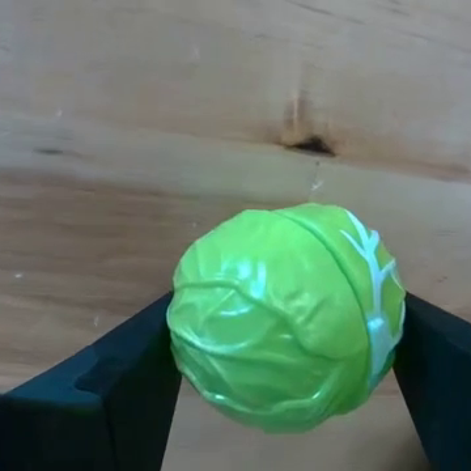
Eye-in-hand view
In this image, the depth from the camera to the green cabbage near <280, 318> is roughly 7.6cm.
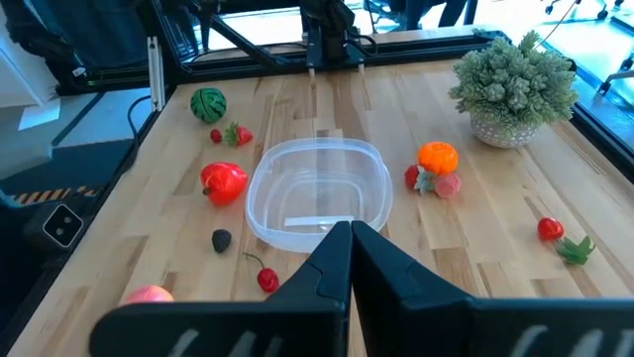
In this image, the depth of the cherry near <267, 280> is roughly 34.5cm.
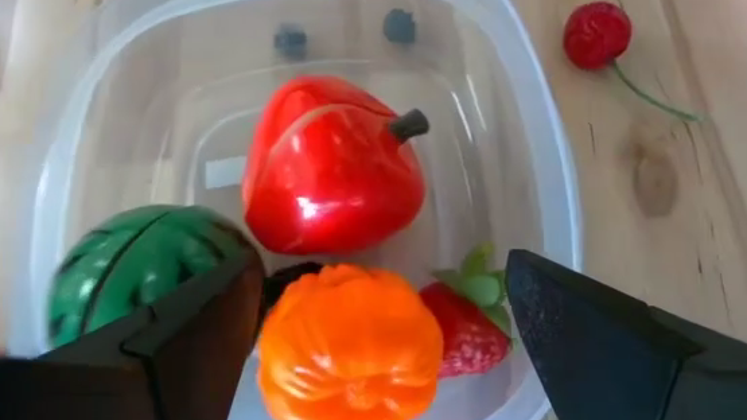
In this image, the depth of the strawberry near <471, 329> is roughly 13.2cm.
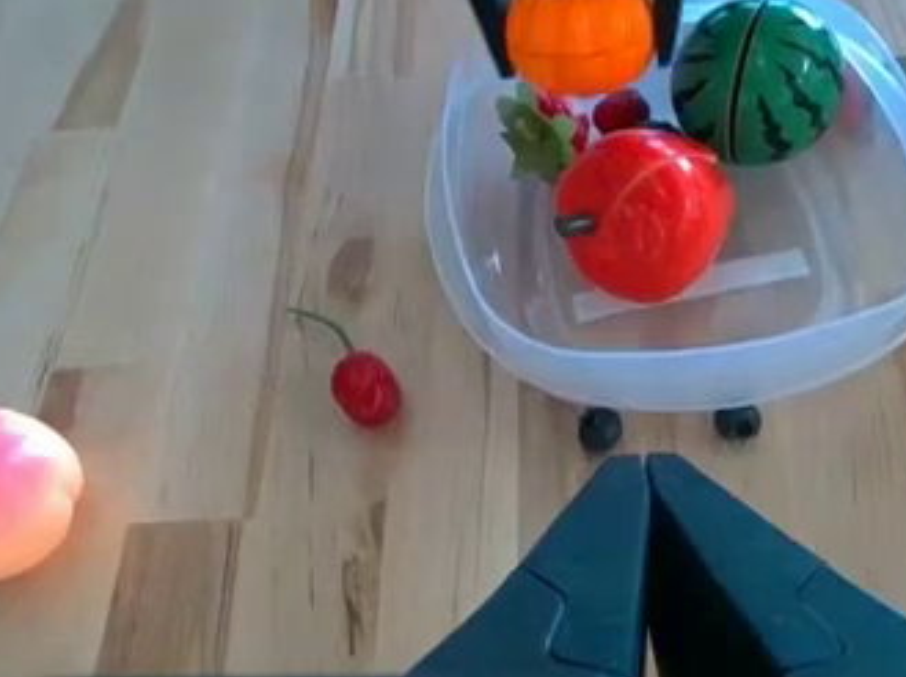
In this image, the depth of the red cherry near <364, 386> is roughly 30.5cm.
